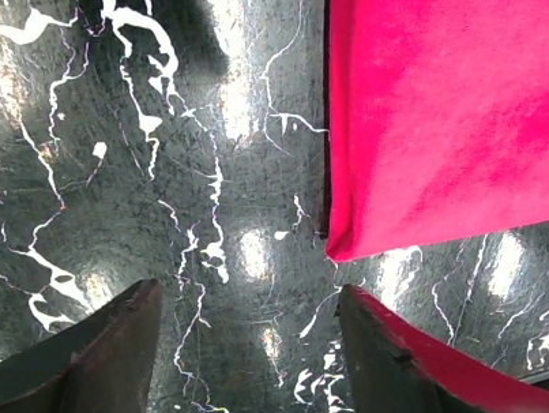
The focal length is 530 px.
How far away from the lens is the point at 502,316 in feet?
1.118

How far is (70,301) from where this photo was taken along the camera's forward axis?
234 mm

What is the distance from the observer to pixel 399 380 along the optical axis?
0.296 feet

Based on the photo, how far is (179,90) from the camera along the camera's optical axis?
0.624 ft

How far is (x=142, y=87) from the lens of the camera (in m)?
0.186

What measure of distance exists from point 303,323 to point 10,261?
0.151 metres

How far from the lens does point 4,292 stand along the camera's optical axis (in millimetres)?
222

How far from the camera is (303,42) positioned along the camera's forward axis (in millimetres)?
193

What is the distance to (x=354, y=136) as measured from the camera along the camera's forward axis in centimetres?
19.9

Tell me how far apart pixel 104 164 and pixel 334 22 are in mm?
98

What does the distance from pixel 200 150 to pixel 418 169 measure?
0.286 ft

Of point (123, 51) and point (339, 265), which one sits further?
point (339, 265)

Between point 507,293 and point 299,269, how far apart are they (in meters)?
0.147

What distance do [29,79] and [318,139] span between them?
0.361 ft

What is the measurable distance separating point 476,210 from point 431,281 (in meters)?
0.071

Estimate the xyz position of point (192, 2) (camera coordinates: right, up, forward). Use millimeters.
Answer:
(-27, 66, 174)

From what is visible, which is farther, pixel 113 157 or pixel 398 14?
pixel 113 157

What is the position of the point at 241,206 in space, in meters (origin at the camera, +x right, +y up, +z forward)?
(-0.014, 0.000, 0.229)

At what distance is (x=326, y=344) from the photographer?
12.07 inches

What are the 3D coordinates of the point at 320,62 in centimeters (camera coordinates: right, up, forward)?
(1.7, 5.3, 19.9)

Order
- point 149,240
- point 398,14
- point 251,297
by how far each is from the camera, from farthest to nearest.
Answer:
point 251,297, point 149,240, point 398,14

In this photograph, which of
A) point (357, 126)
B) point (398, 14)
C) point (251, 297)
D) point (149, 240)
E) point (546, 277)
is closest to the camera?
point (398, 14)
